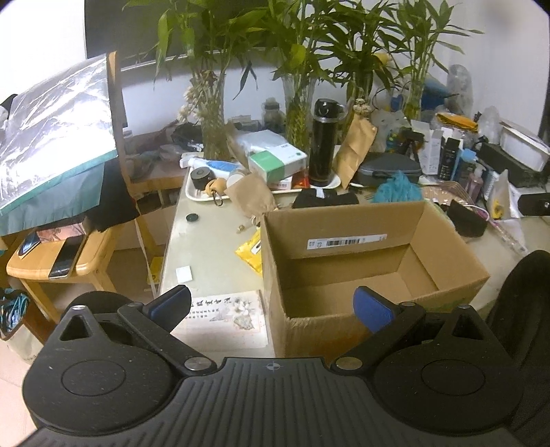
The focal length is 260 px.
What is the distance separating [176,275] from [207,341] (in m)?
0.154

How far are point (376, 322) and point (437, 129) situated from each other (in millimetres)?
824

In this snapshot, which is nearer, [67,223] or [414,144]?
[67,223]

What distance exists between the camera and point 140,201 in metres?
1.035

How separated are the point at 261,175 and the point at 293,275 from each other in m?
0.323

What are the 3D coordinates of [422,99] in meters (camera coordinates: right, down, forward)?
(0.769, -0.662, 1.013)

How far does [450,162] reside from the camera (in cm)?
68.1

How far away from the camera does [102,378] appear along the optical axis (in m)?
0.045

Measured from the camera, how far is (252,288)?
0.433 meters

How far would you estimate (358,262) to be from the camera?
1.306ft

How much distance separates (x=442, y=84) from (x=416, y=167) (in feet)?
2.955

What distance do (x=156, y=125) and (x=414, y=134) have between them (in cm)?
116.5

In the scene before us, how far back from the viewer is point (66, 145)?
1.651 ft

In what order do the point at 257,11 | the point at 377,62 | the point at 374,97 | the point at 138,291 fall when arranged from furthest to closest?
the point at 374,97 → the point at 138,291 → the point at 377,62 → the point at 257,11

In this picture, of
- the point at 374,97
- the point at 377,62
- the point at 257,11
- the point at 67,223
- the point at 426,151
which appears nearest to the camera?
the point at 257,11

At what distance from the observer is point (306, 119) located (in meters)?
0.703

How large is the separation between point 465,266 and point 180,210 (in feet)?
1.994

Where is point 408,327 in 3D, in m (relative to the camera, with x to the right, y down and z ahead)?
(0.047, 0.034, 0.074)

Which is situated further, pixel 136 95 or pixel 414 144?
pixel 136 95

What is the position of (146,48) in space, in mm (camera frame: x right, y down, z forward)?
(-584, -840, 854)

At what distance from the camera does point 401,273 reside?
16.58 inches

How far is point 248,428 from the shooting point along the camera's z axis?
0.128 feet

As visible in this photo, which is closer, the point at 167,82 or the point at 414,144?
the point at 414,144
